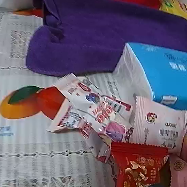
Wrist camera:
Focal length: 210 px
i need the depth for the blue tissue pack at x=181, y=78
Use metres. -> 0.21 metres.
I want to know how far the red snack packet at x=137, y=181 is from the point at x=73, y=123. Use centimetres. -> 7 centimetres.
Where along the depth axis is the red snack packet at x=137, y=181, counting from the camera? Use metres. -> 0.15 metres.
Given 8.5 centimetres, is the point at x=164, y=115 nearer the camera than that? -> No.
